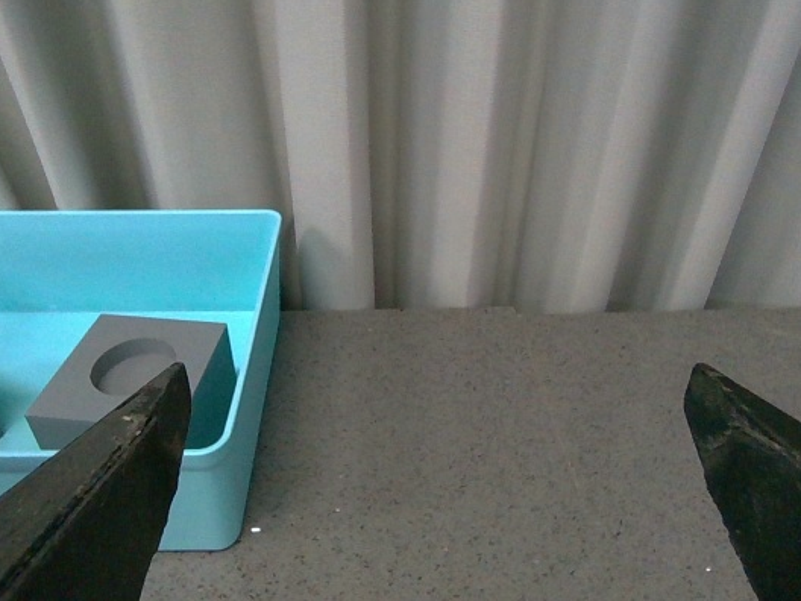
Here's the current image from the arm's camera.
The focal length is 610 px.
In gripper-forward terms, how far away is the gray cube near [122, 351] from the tips? [cm] No need to be exact. -> 23
Relative to my fingertips, how far to the side is the gray cube near [122, 351]? [cm] No need to be exact. -> left: 17
